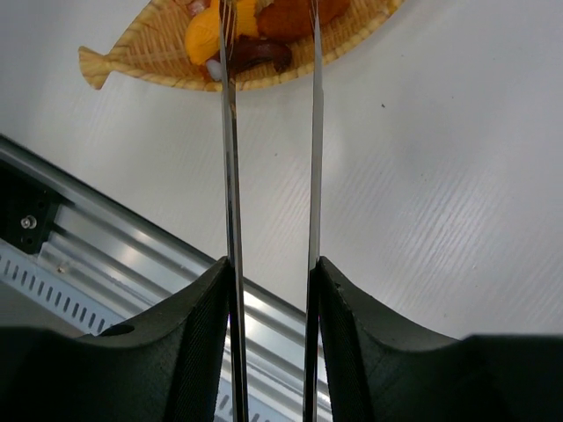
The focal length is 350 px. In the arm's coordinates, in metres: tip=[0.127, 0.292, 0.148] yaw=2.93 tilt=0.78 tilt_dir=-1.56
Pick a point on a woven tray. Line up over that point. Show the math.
Woven tray: at (149, 53)
Where the gripper would land: (311, 220)
Error right in the picture ≈ -0.121 m
Error up in the picture ≈ 0.129 m
Picture right, in the arm's axes = (cos(yaw), sin(yaw)) = (cos(2.93), sin(2.93)) = (-0.978, 0.210)
Picture up, in the arm's axes = (-sin(yaw), cos(yaw)) = (-0.210, -0.978)
Move = error right × picture right + error up × picture up = -0.121 × (-0.978, 0.210) + 0.129 × (-0.210, -0.978) = (0.091, -0.152) m
Target = tip + move = (0.127, 0.292) + (0.091, -0.152) = (0.218, 0.140) m
Distance to move = √(0.091² + (-0.152)²) = 0.177 m
Already lined up (within 0.02 m)? 0.177 ≥ 0.02, so no
